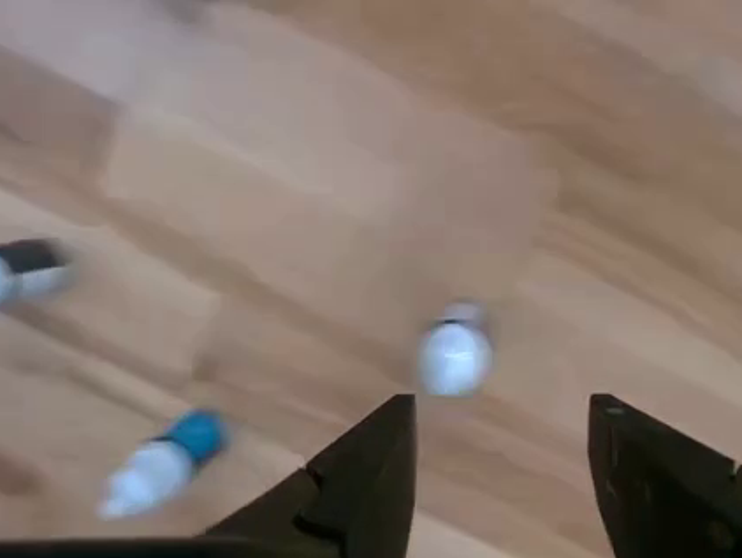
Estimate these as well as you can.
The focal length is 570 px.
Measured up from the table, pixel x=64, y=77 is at 0.0 cm.
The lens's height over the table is 17.3 cm.
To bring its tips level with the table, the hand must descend 7.1 cm.
